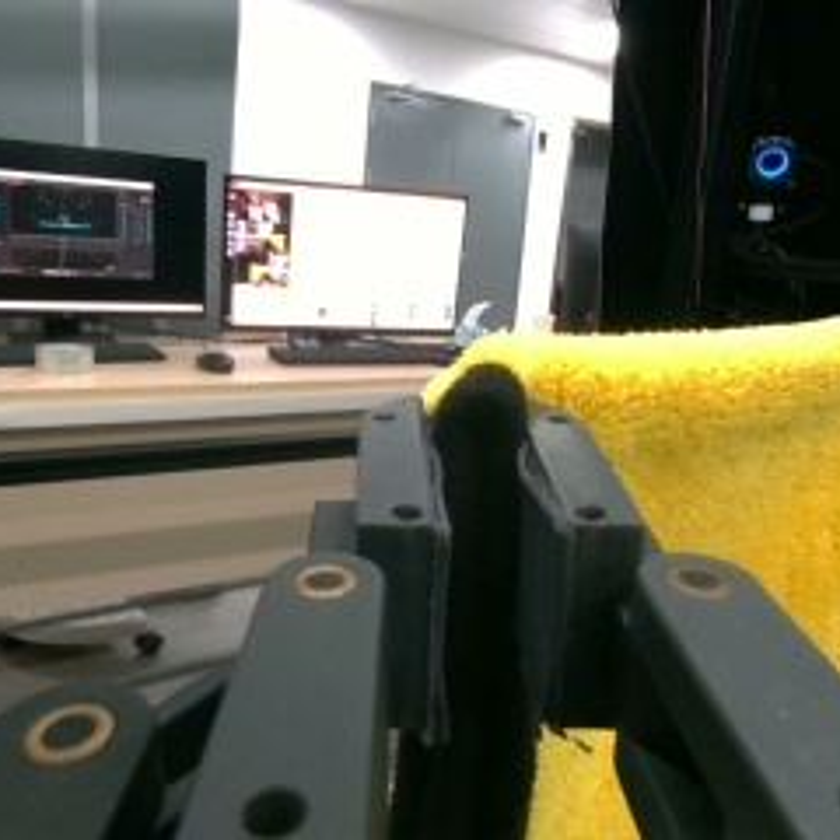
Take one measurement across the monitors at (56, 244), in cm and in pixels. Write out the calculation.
True size ≈ 34.6 cm
Endpoints: (53, 312), (61, 144)
Size in the image = √((61 - 53)² + (312 - 144)²) = 168 px
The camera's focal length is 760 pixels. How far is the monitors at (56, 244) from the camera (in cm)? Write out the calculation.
Depth = focal length · true size / size in the image = 760 · 34.6 / 168 = 156.5 cm
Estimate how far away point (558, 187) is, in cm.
553.1
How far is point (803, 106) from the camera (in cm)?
143.1
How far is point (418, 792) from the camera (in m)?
0.092
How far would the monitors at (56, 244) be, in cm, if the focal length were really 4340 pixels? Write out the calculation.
Depth = focal length · true size / size in the image = 4340 · 34.6 / 168 = 893.8 cm
